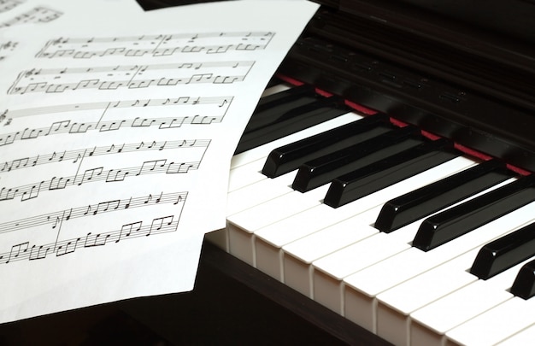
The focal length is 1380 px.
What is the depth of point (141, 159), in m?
0.84
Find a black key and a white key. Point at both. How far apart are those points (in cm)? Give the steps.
Black key: pixel (440, 196), depth: about 79.4 cm
White key: pixel (384, 251), depth: about 75.3 cm
Offset across the image: about 4.6 cm
Depth offset = 79.4 - 75.3 = 4.1 cm
Straight-line distance = sqrt(offset across the image^2 + depth offset^2) = sqrt(4.6^2 + 4.1^2) = 6.2 cm
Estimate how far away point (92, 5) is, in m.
1.05
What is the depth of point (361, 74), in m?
0.90
